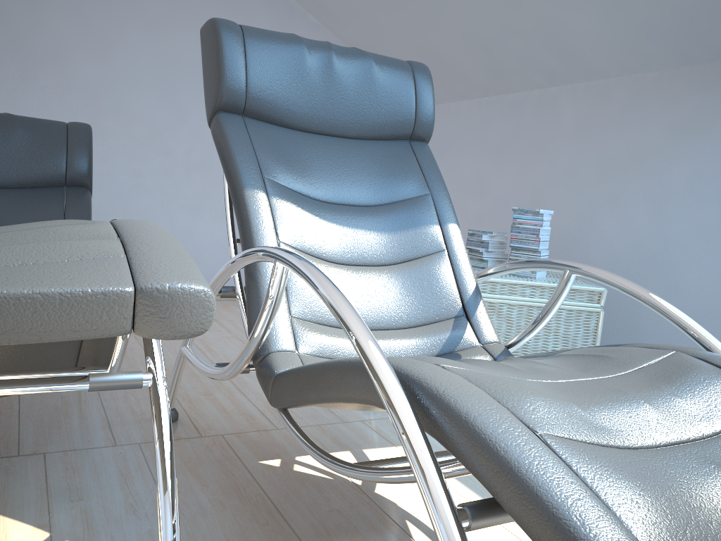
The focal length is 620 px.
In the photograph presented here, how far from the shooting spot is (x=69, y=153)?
2.07 m

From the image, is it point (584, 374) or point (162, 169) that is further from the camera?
point (162, 169)

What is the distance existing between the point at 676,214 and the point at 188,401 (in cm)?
228

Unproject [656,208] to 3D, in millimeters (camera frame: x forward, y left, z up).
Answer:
(2962, -1404, 296)

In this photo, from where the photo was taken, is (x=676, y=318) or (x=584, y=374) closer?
(x=584, y=374)

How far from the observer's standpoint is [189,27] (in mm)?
3931

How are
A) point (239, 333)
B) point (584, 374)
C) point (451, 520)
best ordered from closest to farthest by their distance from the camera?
point (451, 520) < point (584, 374) < point (239, 333)

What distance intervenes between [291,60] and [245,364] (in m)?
0.94

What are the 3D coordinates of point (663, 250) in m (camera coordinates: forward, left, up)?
(2.92, -1.42, 0.09)

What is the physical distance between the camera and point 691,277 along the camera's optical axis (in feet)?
9.19

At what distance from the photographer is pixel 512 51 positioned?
3450 mm

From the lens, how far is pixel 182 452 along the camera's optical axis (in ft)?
5.95

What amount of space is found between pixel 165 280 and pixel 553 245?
10.7ft

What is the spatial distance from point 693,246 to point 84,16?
3.50 meters

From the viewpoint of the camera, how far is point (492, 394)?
831 mm

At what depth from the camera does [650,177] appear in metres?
3.00

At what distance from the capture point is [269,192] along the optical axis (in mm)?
1616

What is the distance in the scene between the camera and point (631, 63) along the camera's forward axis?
119 inches

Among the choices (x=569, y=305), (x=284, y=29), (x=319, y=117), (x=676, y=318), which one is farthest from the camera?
(x=284, y=29)

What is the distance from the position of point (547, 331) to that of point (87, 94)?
9.72 ft

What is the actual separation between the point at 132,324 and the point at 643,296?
1.13m

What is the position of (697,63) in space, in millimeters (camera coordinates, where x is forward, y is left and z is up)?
(2789, -1505, 923)

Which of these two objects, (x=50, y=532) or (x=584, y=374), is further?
(x=50, y=532)
